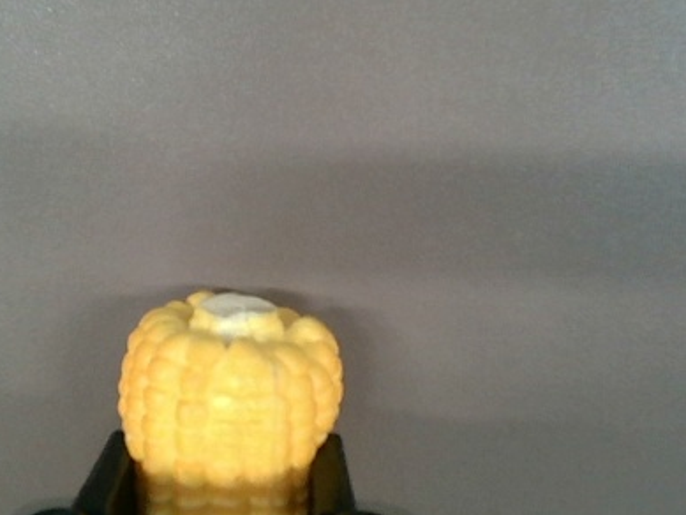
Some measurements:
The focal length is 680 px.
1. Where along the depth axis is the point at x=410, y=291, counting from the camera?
Close to 17.3 cm.
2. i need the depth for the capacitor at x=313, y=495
I can't answer that: there isn't a capacitor in the photo.
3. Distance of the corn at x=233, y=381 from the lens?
13.6 cm.
